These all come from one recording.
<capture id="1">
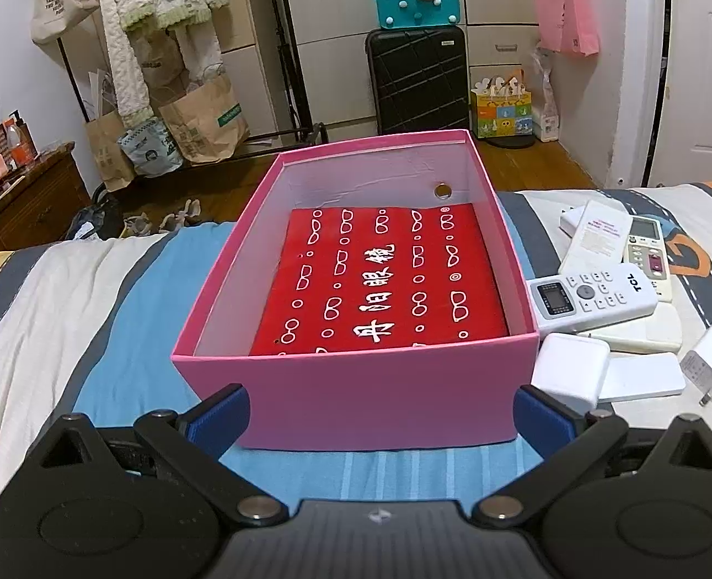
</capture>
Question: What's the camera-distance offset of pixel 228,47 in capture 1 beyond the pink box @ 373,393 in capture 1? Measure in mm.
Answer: 1250

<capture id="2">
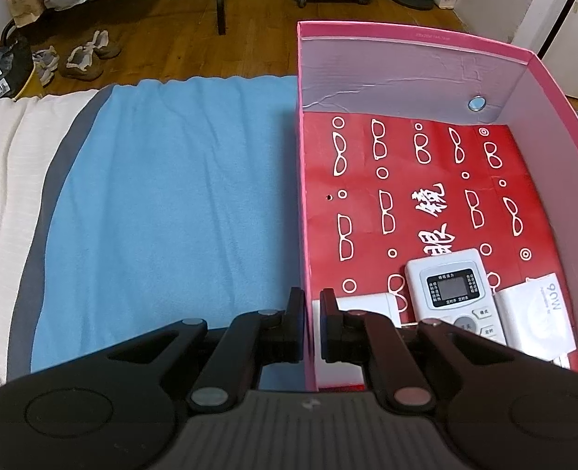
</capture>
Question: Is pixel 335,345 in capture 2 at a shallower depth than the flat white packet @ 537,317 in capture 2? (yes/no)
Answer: Yes.

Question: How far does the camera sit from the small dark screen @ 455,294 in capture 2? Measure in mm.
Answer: 205

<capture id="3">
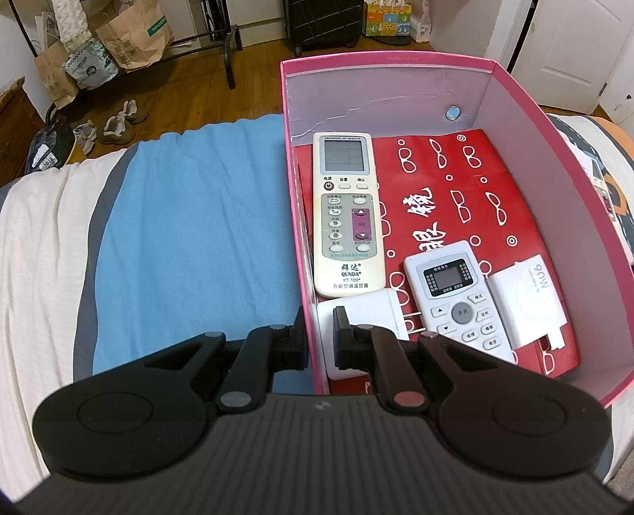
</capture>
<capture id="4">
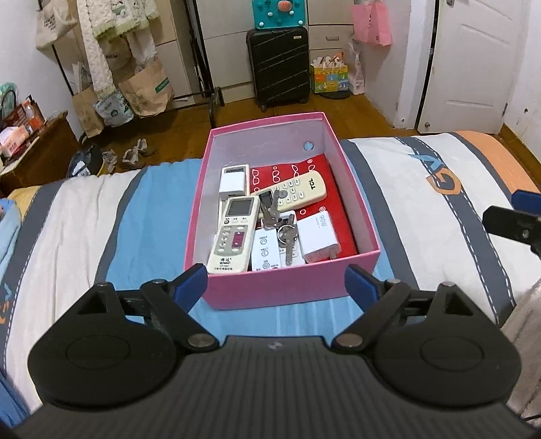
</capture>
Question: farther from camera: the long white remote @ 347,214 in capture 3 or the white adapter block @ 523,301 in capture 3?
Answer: long white remote

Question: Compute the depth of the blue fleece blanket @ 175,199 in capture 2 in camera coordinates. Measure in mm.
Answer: 271

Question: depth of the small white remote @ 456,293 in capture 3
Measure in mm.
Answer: 191

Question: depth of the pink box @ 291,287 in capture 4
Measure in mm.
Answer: 269

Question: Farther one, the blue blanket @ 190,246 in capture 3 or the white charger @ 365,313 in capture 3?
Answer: blue blanket

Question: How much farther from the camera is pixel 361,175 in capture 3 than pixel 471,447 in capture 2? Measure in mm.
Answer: 192

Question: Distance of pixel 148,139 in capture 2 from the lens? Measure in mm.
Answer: 300

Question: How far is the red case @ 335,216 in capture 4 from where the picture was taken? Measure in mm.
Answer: 358

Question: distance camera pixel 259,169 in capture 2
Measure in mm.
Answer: 282

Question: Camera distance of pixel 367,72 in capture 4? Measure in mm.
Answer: 1461

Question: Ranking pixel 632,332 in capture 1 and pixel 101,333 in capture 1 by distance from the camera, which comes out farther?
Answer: pixel 101,333 in capture 1

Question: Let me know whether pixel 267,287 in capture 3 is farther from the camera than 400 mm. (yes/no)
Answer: No.

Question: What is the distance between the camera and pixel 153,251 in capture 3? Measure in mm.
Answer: 251

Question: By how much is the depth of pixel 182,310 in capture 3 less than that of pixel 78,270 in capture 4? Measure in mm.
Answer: 147

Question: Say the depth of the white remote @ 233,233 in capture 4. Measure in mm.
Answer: 342

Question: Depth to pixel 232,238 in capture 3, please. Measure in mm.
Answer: 255

